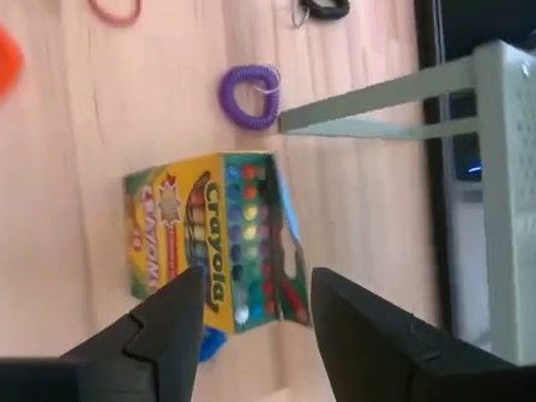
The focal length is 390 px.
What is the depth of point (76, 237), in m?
0.211
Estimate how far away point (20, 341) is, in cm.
19.4
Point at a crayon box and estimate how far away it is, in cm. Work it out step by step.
Position in the image: (211, 220)
Edge pixels: (202, 156), (224, 331)
Size in the image = sqrt((224 - 202)^2 + (331 - 156)^2) = 176 px
Physical size: about 7.1 cm
Distance from the camera = focal length * physical size / size in the image = 390 * 7.1 / 176 = 15.7 cm
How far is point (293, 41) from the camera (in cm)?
31.3
